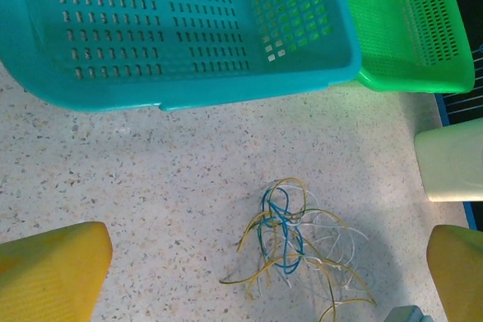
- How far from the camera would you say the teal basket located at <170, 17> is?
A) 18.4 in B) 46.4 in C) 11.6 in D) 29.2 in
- C
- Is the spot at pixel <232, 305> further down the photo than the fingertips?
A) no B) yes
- B
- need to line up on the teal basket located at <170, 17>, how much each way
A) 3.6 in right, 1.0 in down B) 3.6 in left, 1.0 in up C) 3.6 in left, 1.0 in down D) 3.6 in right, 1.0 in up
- B
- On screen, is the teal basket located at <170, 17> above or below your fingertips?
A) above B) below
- A
